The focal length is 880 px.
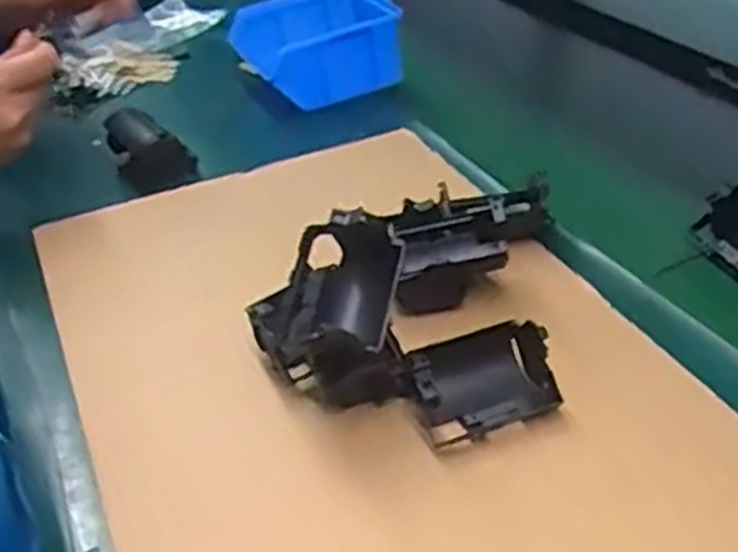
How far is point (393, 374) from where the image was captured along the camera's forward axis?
439 mm

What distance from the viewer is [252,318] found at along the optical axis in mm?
489

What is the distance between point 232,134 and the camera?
3.027 feet

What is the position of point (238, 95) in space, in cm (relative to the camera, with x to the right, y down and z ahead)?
(-13.3, -18.4, 91.0)

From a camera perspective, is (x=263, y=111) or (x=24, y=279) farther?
(x=263, y=111)

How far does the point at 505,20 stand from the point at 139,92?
2.753 ft

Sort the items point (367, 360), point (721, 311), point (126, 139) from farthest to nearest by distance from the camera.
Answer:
1. point (126, 139)
2. point (721, 311)
3. point (367, 360)

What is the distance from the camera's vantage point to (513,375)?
1.508 feet

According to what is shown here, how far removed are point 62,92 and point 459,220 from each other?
480 mm

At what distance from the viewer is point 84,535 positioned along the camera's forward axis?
0.41 m

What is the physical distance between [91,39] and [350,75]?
325 millimetres

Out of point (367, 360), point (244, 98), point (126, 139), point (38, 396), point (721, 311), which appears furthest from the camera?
point (244, 98)

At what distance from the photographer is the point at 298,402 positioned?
1.565ft

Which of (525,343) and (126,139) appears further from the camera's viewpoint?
(126,139)

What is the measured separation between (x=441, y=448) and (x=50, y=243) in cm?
35.4

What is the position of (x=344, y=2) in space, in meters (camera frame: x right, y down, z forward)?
(-0.023, -0.265, 0.858)

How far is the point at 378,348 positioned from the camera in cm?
42.2

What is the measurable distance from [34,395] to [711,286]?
0.42 metres

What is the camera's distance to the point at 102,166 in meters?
0.73

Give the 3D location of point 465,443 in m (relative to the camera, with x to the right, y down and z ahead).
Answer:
(0.048, 0.083, 0.431)

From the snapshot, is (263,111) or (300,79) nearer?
(300,79)

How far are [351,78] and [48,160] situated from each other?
0.27 meters

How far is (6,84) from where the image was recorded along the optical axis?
611 mm
